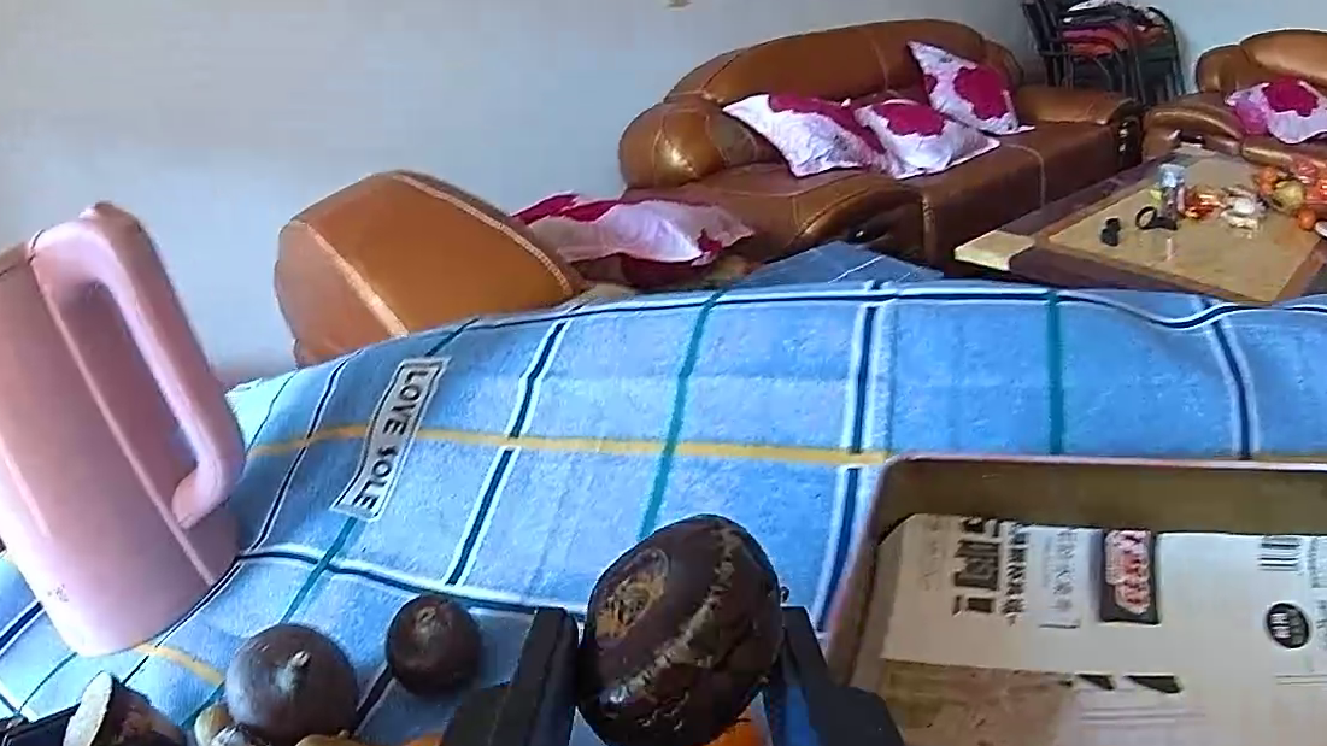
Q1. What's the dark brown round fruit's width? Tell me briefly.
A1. The dark brown round fruit: about 37 millimetres.

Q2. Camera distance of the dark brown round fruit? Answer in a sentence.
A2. It's 98 millimetres away.

